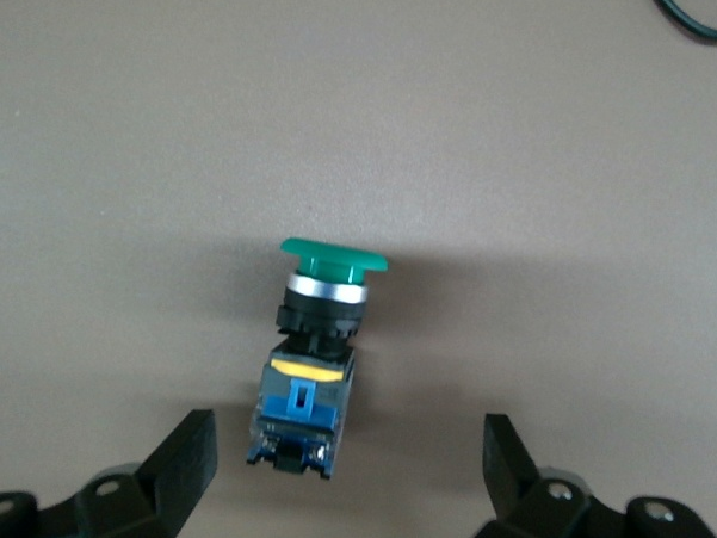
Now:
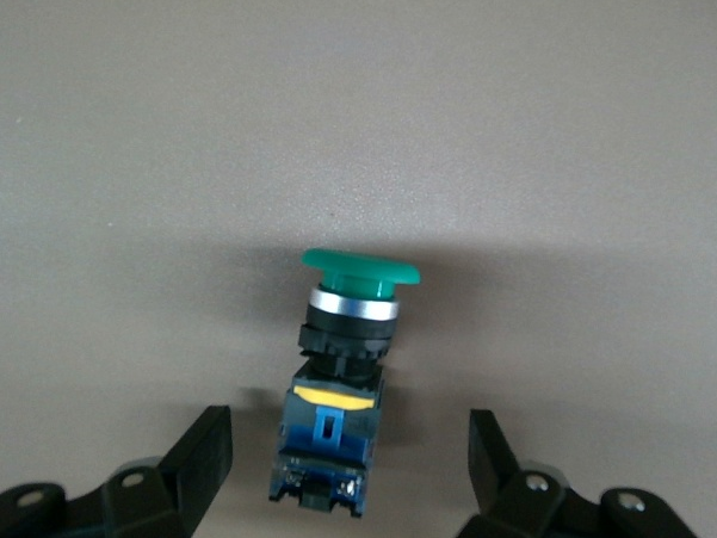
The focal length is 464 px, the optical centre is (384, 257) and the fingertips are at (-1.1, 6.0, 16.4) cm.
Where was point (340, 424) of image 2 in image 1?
[312, 395]
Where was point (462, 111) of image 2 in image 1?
[430, 116]
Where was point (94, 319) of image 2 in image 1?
[86, 301]
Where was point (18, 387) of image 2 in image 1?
[13, 373]
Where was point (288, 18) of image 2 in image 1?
[273, 27]
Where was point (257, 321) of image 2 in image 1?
[239, 306]
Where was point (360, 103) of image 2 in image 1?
[338, 106]
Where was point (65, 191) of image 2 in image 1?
[60, 181]
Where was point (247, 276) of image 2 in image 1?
[230, 263]
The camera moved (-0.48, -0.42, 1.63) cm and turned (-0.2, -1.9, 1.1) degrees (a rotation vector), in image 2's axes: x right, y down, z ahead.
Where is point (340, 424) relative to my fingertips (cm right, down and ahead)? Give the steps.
Same point in image 1: (312, 395)
Lens distortion: small
With the camera's turn undone = (312, 395) rotated by (0.2, 1.9, -1.1) degrees = (330, 394)
Shift in y = 394 - 424 = -30 px
Pixels from centre = 394 - 257 = 137 px
Depth = (focal length * move down - pixels from centre * move ahead) / shift = (464 * (-0.42) - 137 * 1.63) / (-30) = (-194.88 - 223.31) / (-30) = -418.19 / (-30) = 13.9 cm
Right of the camera = (x - centre x) * depth / focal length = (340 - 384) * 13.9 / 464 = -1.3 cm
Down from the camera = (y - centre y) * depth / focal length = (424 - 257) * 13.9 / 464 = 5.0 cm
Offset = (right, down, depth) - fingertips = (-1.3, 5.0, 13.9) - (-1.1, 6.0, 16.4) = (-0.2, -1.0, -2.5) cm
Would the fingertips close on that exact spot? maybe
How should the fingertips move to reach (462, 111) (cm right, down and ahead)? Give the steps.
Same point in image 1: (430, 116)
Lens distortion: small
With the camera's turn undone = (430, 116) rotated by (0.2, 1.9, -1.1) degrees = (443, 113)
Shift in x = 443 - 462 = -19 px
Pixels from centre = 443 - 384 = 59 px
Depth = (focal length * move right - pixels from centre * move ahead) / shift = (464 * (-0.48) - 59 * 1.63) / (-19) = (-222.72 - 96.17) / (-19) = -318.89 / (-19) = 16.8 cm
Right of the camera = (x - centre x) * depth / focal length = (462 - 384) * 16.8 / 464 = 2.8 cm
Down from the camera = (y - centre y) * depth / focal length = (111 - 257) * 16.8 / 464 = -5.3 cm
Offset = (right, down, depth) - fingertips = (2.8, -5.3, 16.8) - (-1.1, 6.0, 16.4) = (3.9, -11.3, 0.4) cm
Would the fingertips close on that exact spot? no
